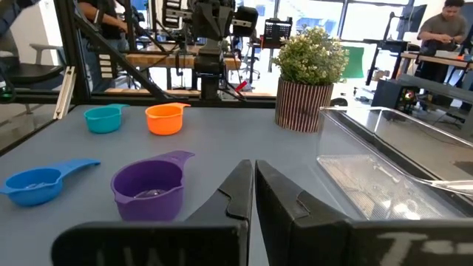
Find which of the purple cup seen at 155,174 and the blue cup seen at 102,117 lies farther from the camera. The blue cup
Let me know whether the orange cup seen at 161,128 exceeds 170 millimeters in width. Yes or no? No
how far apart the orange cup seen at 161,128 and the blue cup seen at 102,117
A rough figure will do. 144 millimeters
